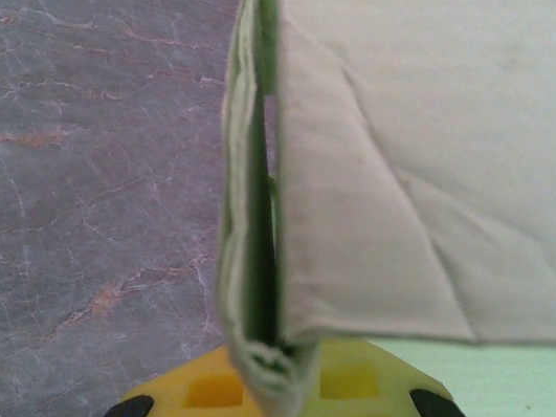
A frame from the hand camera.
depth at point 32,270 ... 20.2 cm
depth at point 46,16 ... 27.4 cm
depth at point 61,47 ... 27.1 cm
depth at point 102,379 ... 20.1 cm
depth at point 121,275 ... 23.0 cm
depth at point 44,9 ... 27.5 cm
